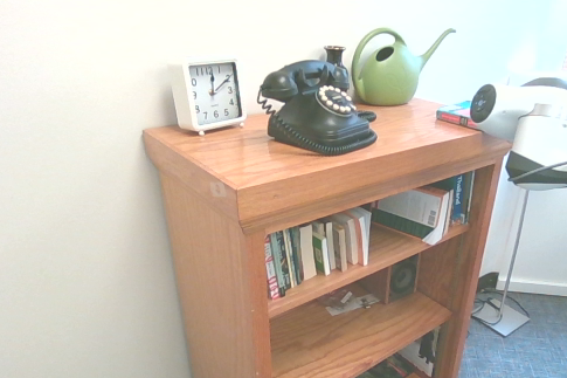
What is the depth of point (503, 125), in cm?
81.0
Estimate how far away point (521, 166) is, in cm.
76.1
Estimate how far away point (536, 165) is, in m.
0.749
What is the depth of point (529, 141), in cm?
75.8
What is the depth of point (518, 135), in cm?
78.3
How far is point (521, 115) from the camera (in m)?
0.779
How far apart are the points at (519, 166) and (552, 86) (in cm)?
13.3
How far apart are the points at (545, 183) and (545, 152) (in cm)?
4.8
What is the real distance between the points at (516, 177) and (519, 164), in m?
0.024
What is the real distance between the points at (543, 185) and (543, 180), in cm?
1.4
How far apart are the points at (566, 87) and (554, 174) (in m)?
0.139
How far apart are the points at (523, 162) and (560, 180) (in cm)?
6.5
